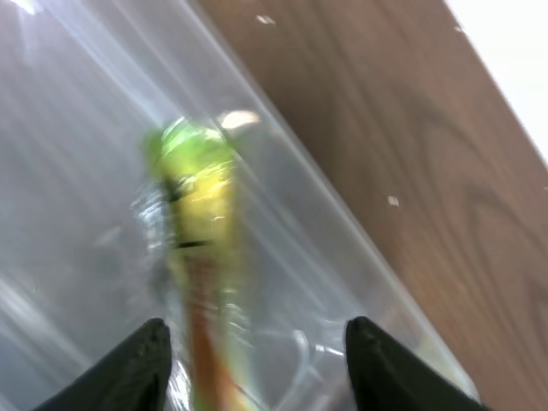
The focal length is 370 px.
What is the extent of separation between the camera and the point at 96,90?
0.203 metres

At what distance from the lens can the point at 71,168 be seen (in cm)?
19.3

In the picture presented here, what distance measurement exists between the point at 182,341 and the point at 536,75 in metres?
0.337

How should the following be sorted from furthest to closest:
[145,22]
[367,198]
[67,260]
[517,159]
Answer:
[517,159]
[367,198]
[145,22]
[67,260]

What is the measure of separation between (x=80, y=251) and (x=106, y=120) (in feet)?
0.242

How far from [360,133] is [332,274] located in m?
0.106

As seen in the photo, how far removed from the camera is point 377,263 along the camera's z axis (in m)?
0.272

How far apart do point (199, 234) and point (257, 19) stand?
0.496 ft

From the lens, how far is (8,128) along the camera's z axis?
0.182 metres

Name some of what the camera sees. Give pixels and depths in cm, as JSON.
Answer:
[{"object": "wrapper", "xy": [192, 217], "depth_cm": 21.6}]

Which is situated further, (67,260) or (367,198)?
(367,198)

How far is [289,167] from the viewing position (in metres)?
0.250

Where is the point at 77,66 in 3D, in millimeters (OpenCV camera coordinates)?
(-110, -77, 200)

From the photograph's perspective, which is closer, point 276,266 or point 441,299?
point 276,266

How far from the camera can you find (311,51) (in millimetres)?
267

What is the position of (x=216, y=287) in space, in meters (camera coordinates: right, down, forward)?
(-0.034, 0.048, 0.218)

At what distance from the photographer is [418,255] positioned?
0.288 metres

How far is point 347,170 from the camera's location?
269 millimetres
